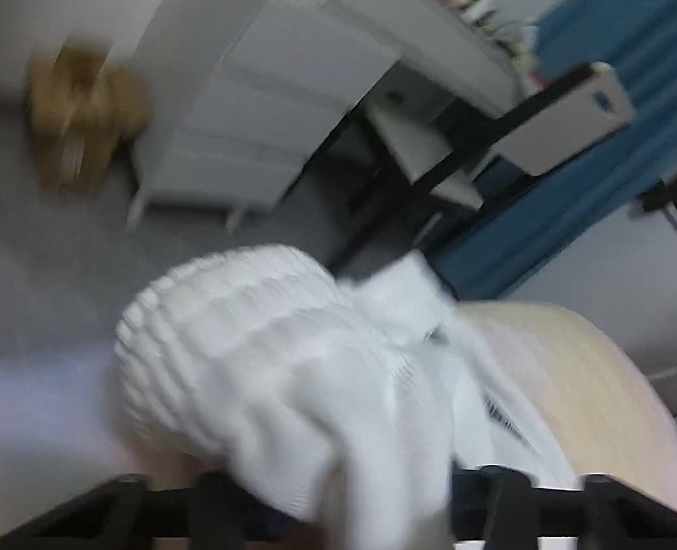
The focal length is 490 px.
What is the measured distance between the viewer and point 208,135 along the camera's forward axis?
0.964 metres

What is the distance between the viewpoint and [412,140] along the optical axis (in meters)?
1.392

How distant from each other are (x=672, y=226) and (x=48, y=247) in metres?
1.871

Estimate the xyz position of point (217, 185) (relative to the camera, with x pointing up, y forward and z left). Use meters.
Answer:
(0.211, 1.103, 0.280)

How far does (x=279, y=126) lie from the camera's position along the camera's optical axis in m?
1.040

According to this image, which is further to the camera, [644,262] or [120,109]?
[644,262]

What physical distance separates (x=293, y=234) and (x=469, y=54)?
2.389ft

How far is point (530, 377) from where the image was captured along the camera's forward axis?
398 mm

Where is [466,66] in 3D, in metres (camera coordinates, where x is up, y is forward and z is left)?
(0.533, 1.124, -0.313)

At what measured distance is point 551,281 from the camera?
1.751 m

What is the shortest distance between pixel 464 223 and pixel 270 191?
24.71 inches

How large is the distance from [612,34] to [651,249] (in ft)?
2.702

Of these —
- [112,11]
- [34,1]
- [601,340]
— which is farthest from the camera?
[112,11]

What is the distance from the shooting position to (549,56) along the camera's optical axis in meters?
1.636

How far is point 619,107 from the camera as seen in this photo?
1.064 metres

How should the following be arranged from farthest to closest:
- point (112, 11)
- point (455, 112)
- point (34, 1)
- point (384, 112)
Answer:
point (455, 112)
point (384, 112)
point (112, 11)
point (34, 1)

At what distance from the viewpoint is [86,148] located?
0.926 m

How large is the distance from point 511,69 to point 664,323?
1.026 metres

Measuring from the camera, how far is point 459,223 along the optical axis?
4.941 ft

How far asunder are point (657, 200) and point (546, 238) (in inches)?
17.72

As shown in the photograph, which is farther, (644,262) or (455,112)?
(455,112)

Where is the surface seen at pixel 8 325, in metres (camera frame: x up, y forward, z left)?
(-0.075, 0.753, 0.614)

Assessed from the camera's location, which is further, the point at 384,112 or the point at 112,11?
the point at 384,112
